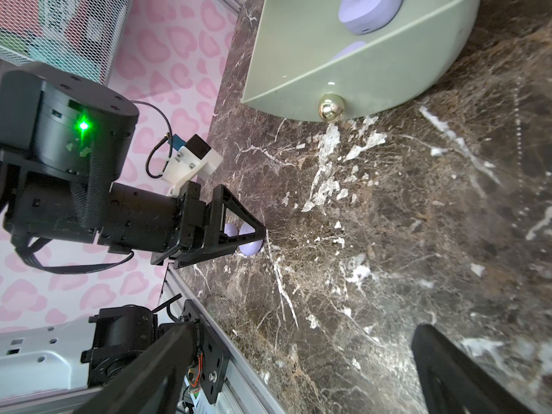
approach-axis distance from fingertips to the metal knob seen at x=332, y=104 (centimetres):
14.7
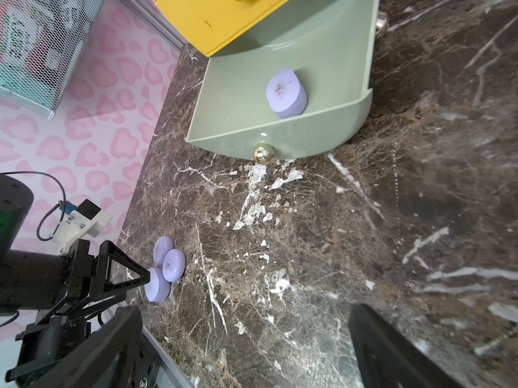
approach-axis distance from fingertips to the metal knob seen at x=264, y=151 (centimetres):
16.0
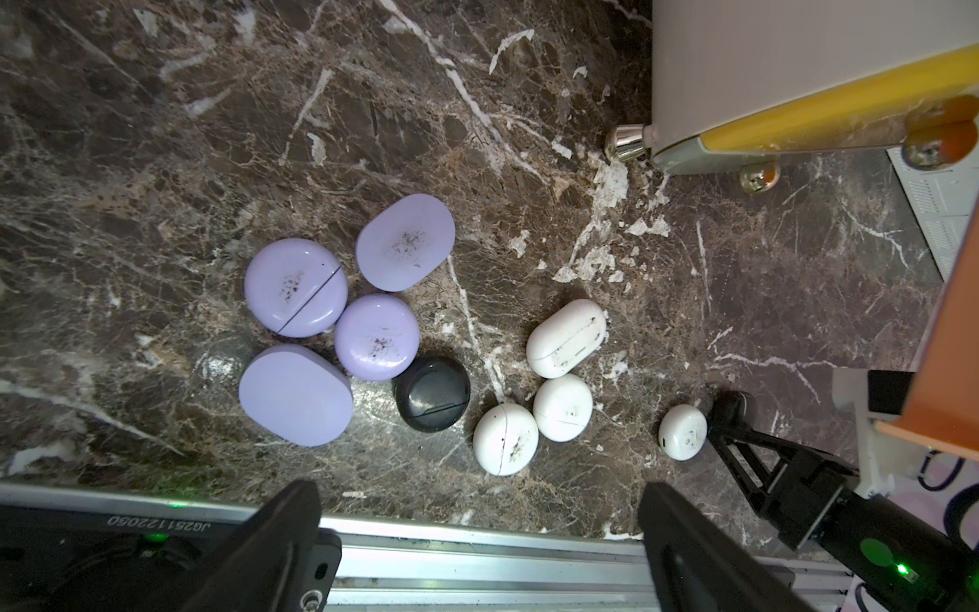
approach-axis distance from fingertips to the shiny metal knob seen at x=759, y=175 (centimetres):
18.0
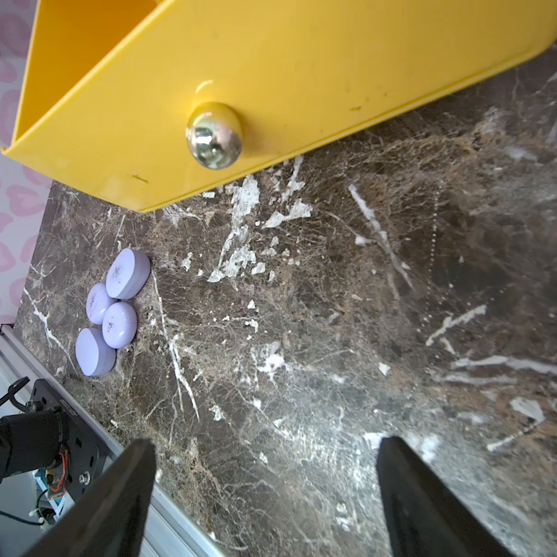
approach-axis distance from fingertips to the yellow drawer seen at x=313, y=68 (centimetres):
6.0
